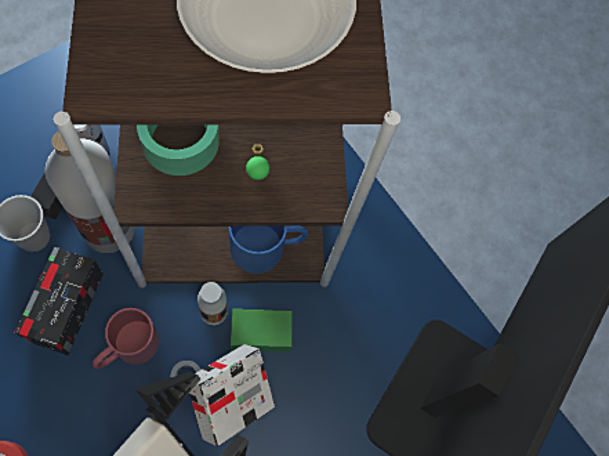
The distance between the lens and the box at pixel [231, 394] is 67.7 centimetres.
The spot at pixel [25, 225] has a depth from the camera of 108.7 centimetres.
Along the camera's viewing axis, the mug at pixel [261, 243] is 110.0 centimetres out.
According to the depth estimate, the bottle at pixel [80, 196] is 87.2 centimetres from the camera.
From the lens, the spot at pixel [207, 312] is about 99.0 centimetres away.
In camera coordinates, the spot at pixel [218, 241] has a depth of 110.0 centimetres.
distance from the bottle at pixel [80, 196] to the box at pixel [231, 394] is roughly 36.1 centimetres
